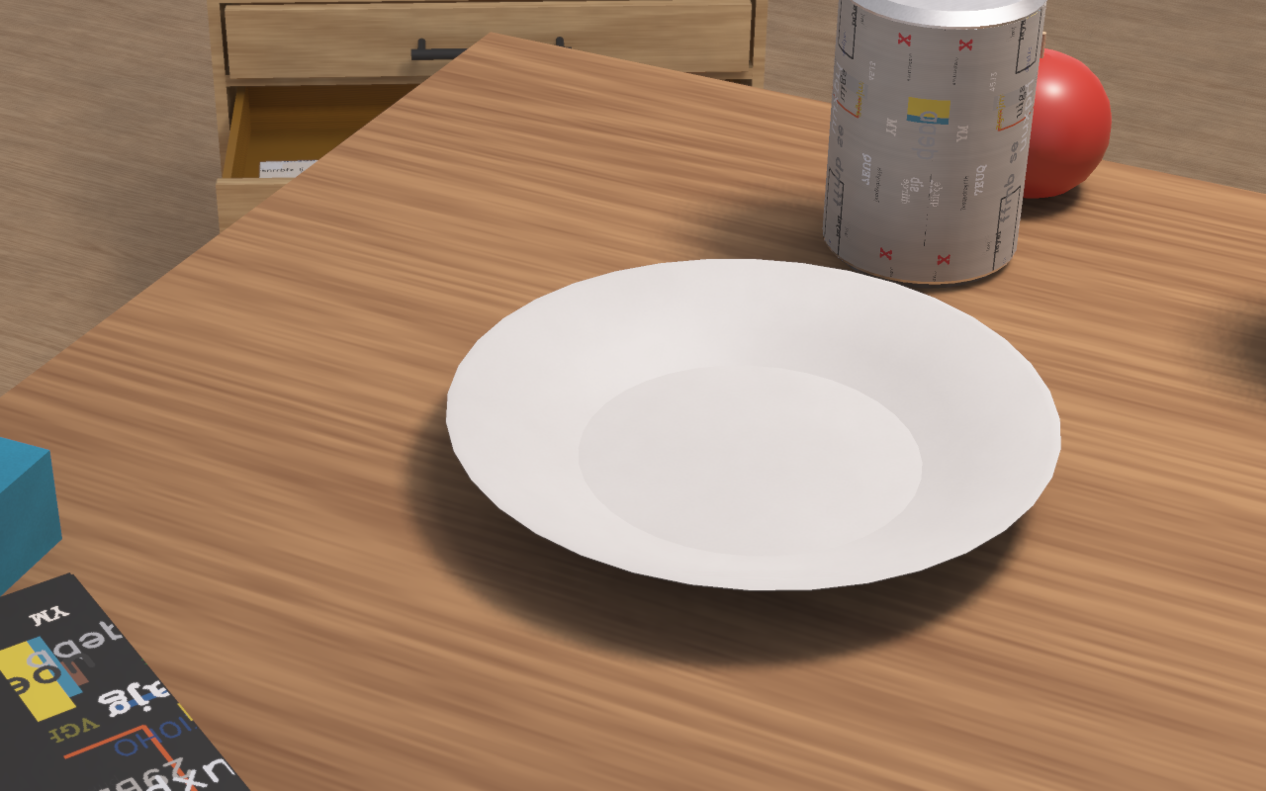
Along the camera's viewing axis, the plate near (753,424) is 765 millimetres out.
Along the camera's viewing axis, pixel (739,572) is 677 millimetres out.
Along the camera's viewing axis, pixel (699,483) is 734 millimetres out.
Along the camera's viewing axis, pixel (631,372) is 788 millimetres out.
